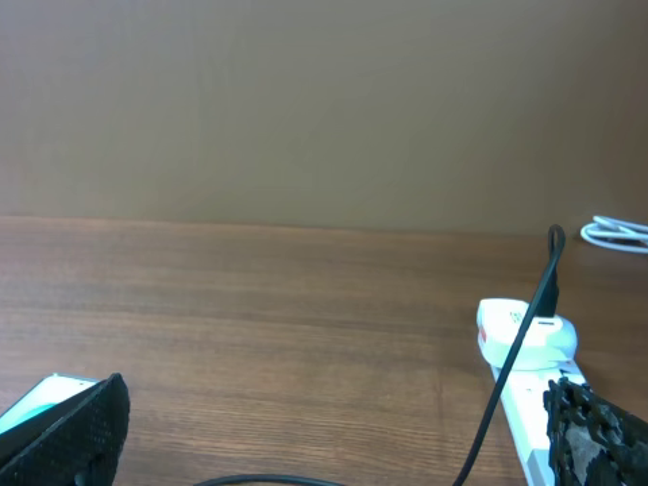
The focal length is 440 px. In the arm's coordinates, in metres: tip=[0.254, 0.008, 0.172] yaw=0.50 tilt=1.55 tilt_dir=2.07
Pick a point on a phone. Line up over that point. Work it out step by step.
Phone: at (57, 386)
Where the gripper would land: below the image
Offset right in the image ~ -0.221 m
Offset up in the image ~ 0.187 m
Image right, in the arm's axes = (cos(yaw), sin(yaw)) = (cos(0.50), sin(0.50)) = (0.878, 0.479)
Image up, in the arm's axes = (-sin(yaw), cos(yaw)) = (-0.479, 0.878)
Move = offset right * image right + offset up * image up = -0.221 * (0.878, 0.479) + 0.187 * (-0.479, 0.878) = (-0.284, 0.058) m
New position = tip + move = (0.254, 0.008) + (-0.284, 0.058) = (-0.030, 0.066) m
Length of the move = sqrt((-0.284)**2 + 0.058**2) = 0.290 m
Lined up to begin with (within 0.02 m)? 0.290 >= 0.02, so no
